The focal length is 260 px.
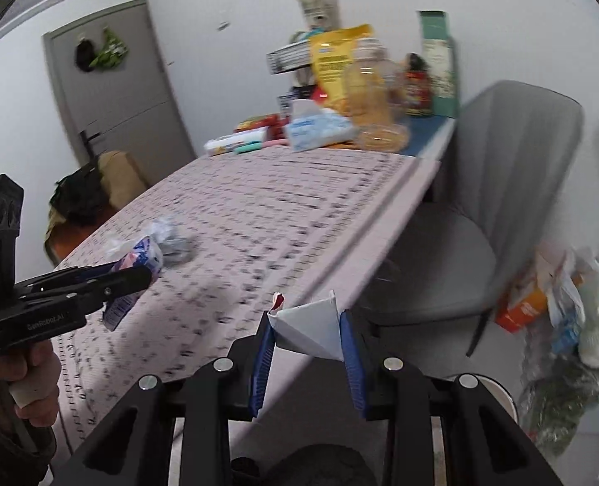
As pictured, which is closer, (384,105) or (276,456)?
(384,105)

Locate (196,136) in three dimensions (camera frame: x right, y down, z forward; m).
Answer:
(-0.805, -0.832, 1.757)

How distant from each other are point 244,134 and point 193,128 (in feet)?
4.596

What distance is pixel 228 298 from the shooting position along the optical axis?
0.245 meters

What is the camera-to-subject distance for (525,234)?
34.7cm

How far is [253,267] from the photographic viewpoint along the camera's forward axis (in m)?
0.272

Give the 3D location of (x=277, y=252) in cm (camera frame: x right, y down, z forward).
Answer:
(-2.5, 1.0, 28.4)

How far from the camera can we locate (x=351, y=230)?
284 mm

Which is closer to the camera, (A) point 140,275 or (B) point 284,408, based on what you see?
(A) point 140,275

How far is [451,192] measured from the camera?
2.374 ft

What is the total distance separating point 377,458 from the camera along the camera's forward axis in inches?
22.59

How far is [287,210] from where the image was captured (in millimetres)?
349

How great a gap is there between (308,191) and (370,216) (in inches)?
4.67

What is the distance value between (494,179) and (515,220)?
7.24 inches

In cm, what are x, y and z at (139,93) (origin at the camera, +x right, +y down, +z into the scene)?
(-119.1, -111.9, 137.8)

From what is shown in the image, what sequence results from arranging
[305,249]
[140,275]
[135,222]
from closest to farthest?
[140,275], [305,249], [135,222]

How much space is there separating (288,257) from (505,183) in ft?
2.049

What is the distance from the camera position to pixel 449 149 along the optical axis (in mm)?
676

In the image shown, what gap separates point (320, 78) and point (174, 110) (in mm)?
1630

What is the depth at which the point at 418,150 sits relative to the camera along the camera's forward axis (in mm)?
437

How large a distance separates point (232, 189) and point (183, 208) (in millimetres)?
102

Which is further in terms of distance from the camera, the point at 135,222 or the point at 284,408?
the point at 284,408

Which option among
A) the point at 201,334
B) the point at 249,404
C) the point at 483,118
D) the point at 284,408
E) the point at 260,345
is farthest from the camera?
the point at 284,408
